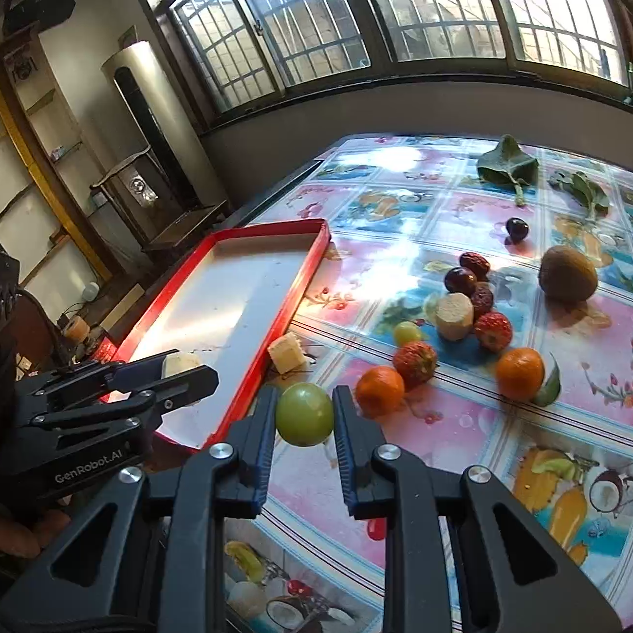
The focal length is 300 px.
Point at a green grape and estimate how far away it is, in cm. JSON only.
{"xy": [305, 414], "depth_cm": 10.6}
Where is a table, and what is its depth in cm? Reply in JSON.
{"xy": [452, 438], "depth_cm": 16.3}
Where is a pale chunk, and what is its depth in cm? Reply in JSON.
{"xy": [179, 363], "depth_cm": 17.7}
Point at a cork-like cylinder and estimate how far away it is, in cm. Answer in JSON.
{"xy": [453, 316], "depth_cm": 20.0}
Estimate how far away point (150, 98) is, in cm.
125.1
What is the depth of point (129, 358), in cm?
32.0
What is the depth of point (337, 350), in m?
0.245
